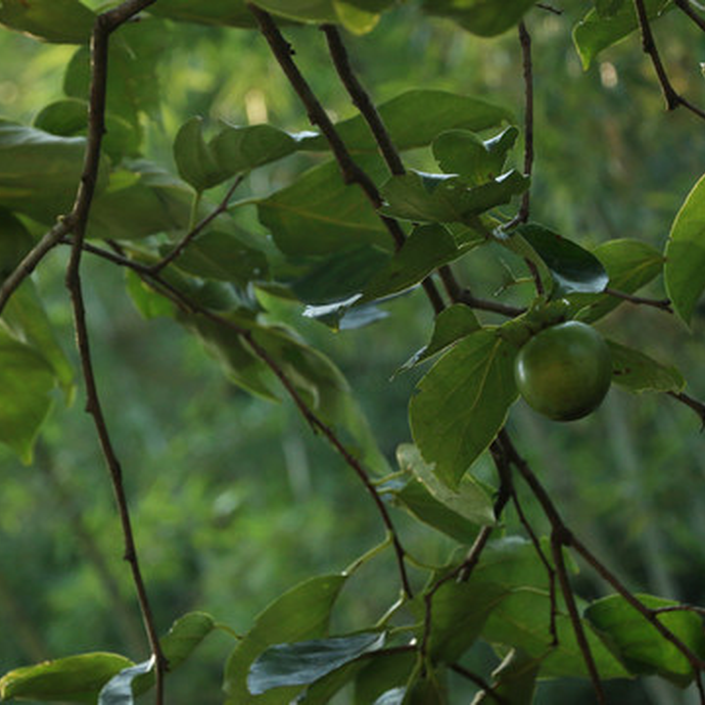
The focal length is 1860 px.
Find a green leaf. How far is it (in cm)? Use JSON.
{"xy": [418, 120], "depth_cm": 98.6}
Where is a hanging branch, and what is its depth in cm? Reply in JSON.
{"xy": [284, 384], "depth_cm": 98.6}
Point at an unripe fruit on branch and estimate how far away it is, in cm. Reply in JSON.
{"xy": [564, 371], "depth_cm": 76.9}
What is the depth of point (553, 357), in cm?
77.3
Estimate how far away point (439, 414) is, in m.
0.82
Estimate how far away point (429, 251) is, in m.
0.78
